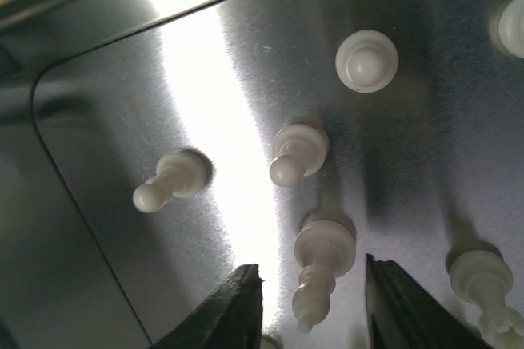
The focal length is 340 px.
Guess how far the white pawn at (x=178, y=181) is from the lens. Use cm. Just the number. 10.4
